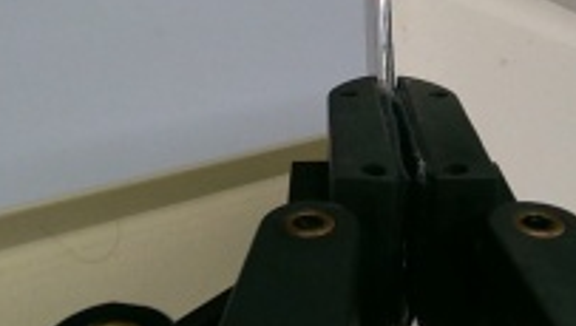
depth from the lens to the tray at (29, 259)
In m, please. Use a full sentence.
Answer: The estimated depth of the tray at (29, 259) from the camera is 0.201m.
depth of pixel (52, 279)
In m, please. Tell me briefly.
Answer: The distance between the lens and pixel (52, 279) is 0.199m.
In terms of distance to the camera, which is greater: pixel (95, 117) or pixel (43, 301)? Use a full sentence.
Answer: In this photo, of pixel (95, 117) and pixel (43, 301), the more distant one is pixel (95, 117).
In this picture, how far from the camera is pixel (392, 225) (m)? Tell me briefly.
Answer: The depth of pixel (392, 225) is 0.081m.
